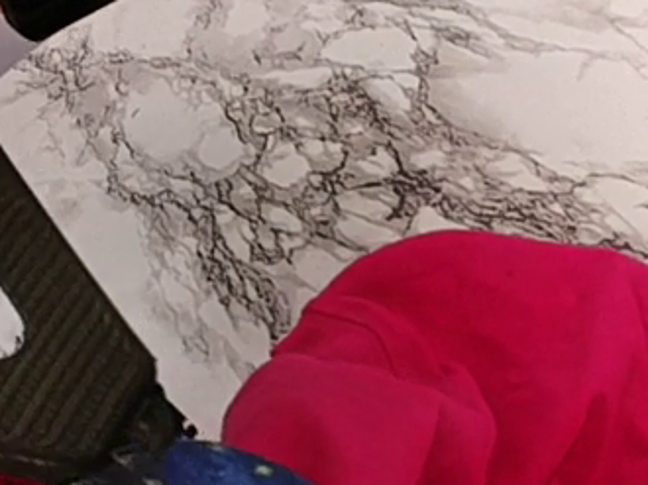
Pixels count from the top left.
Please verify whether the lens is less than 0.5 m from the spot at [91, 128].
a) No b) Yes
b

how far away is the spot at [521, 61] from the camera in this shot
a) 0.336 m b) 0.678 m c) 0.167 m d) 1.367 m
a

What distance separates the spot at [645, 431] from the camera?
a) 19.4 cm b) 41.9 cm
a

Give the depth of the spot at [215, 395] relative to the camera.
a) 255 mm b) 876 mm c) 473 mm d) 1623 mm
a

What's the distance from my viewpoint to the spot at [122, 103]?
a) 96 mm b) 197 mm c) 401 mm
c

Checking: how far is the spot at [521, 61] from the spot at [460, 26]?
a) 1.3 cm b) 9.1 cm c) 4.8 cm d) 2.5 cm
c

